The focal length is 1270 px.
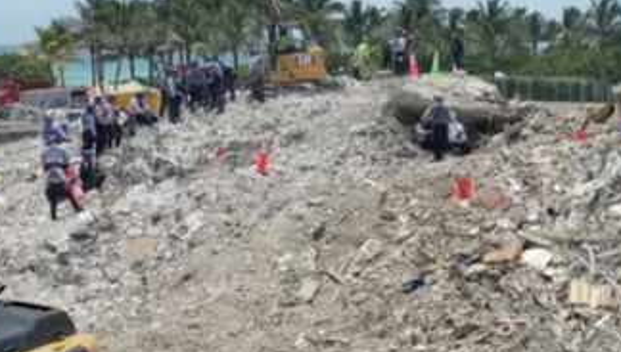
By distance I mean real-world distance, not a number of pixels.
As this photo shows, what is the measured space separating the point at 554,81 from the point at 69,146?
87.3 ft

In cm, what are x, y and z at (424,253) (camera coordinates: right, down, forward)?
(154, 104, 1709)

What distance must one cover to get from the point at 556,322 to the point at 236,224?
6854 mm

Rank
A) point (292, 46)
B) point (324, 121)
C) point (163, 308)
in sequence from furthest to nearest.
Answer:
point (292, 46) > point (324, 121) > point (163, 308)

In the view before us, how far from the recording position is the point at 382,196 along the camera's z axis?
64.7ft

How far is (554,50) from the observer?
64.7m

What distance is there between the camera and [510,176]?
757 inches

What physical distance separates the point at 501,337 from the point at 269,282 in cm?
407

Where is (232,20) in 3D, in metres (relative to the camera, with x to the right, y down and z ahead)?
(-3.72, -7.56, 61.91)

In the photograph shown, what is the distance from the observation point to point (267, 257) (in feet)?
60.6

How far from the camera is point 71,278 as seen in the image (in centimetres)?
1927

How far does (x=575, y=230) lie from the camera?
16892 millimetres

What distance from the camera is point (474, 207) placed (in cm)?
1805

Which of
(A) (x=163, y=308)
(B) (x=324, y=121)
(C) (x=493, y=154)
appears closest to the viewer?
(A) (x=163, y=308)

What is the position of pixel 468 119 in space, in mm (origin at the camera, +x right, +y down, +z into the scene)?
(2982, -1064, 23831)

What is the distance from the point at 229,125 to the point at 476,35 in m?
42.5

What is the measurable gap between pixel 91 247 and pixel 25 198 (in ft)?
13.6

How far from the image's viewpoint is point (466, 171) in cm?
1989

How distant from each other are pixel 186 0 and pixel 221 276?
4806 cm

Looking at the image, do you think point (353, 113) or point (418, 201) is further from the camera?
point (353, 113)

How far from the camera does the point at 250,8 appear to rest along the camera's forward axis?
63.3 m

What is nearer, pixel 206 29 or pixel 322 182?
pixel 322 182

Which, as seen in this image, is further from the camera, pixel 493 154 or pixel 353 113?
pixel 353 113
